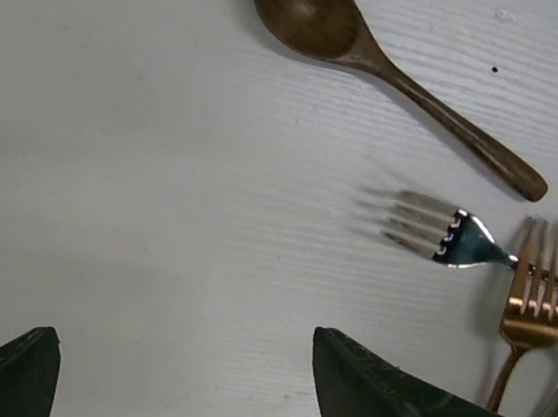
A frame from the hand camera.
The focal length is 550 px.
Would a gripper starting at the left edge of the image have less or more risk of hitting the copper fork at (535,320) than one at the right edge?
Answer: less
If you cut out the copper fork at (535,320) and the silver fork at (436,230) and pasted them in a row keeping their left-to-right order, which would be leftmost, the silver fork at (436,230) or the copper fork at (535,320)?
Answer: the silver fork
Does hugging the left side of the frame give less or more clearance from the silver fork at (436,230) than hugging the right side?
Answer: more
